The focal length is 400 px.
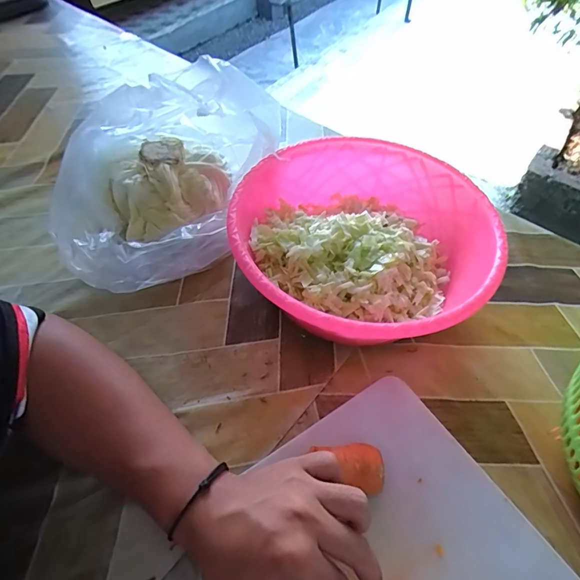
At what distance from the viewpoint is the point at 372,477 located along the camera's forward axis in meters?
0.29

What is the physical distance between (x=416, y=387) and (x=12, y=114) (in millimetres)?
666

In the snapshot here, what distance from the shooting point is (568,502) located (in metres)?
0.30

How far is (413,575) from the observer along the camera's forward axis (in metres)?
0.27

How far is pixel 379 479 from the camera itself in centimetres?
28.8

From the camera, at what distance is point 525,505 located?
29.9 centimetres

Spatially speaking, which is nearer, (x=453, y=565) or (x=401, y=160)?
(x=453, y=565)

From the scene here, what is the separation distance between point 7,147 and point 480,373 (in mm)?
637

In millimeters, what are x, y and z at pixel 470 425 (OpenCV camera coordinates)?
(154, 115, 336)

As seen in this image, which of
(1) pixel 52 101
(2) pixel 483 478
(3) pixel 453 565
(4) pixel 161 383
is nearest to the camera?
(3) pixel 453 565

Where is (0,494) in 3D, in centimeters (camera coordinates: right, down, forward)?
(-20.9, 14.8, 28.6)

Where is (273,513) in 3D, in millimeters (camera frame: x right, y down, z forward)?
(-10, 130, 230)

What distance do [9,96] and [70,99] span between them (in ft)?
0.30

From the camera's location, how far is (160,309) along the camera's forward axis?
0.39 metres

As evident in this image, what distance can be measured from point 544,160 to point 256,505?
200.9 centimetres

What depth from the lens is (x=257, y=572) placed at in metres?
0.22

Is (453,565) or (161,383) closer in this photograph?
(453,565)

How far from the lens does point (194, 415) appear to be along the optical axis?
0.33 meters

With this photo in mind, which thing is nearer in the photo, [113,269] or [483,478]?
[483,478]

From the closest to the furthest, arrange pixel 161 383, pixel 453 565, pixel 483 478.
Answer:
pixel 453 565 < pixel 483 478 < pixel 161 383

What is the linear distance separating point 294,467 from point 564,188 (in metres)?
1.88

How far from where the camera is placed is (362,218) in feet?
1.23

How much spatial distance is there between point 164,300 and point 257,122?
208 millimetres
